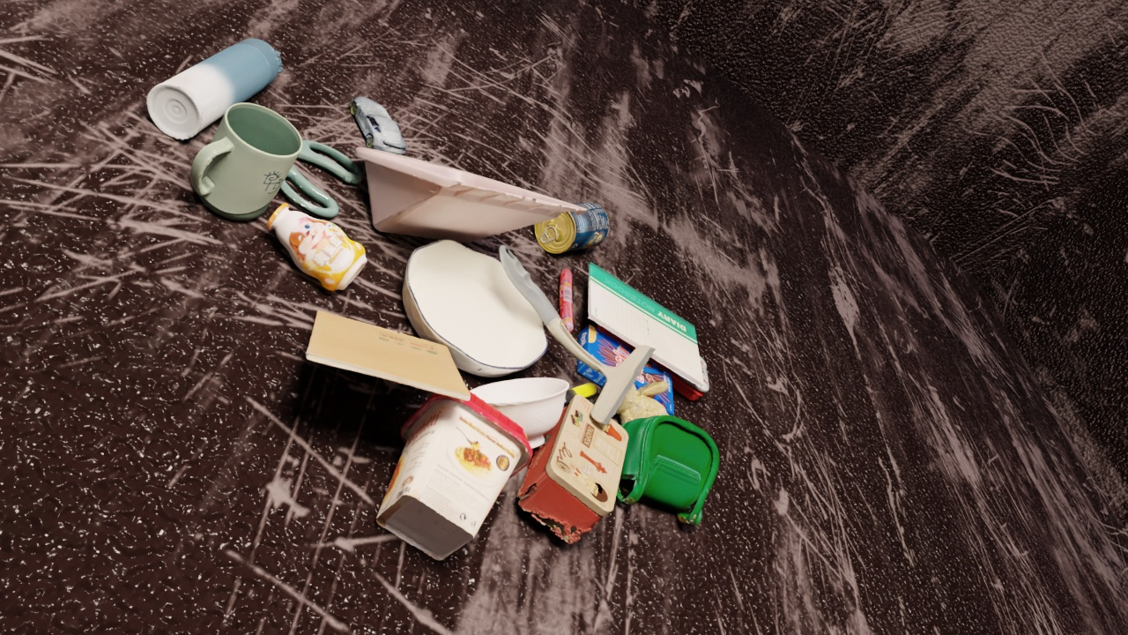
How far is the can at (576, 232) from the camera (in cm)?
129.3
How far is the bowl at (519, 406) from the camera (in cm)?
90.8
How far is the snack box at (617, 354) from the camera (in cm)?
115.3
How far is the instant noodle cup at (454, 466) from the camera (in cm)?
77.2
